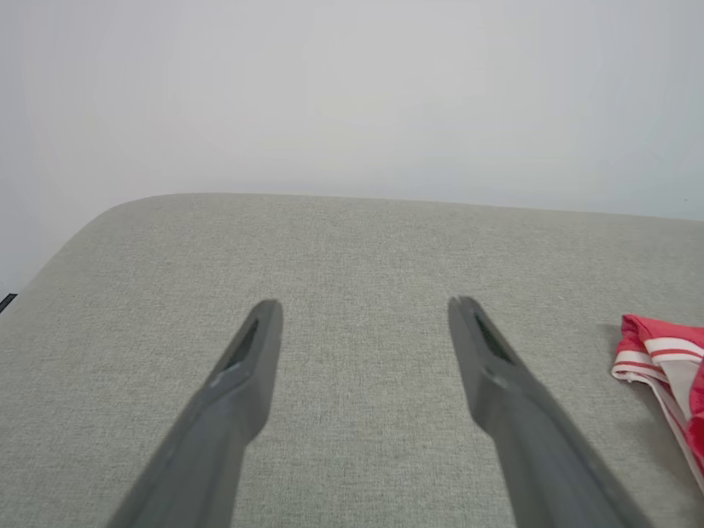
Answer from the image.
1. Checking: how far is the spot at (x=545, y=223) from my camera right now? Answer in a sentence.
The image puts the spot at (x=545, y=223) at a depth of 0.430 m.
2. what is distance of the spot at (x=529, y=435) to the camera
Answer in a sentence.
Measured from the camera, the spot at (x=529, y=435) is 0.065 m away.
3. Is the spot at (x=523, y=111) nearer to the point the photo was taken from than the spot at (x=228, y=318)? Answer yes or no.
no
4. How do the spot at (x=86, y=509) and the spot at (x=60, y=263) compare, which is closer to the camera? Answer in a sentence.
Between the spot at (x=60, y=263) and the spot at (x=86, y=509), the nearer to the camera turns out to be the spot at (x=86, y=509).
5. Compute the depth of the spot at (x=423, y=431) in camera coordinates. Answer in a sentence.
From the lens, the spot at (x=423, y=431) is about 0.245 m away.
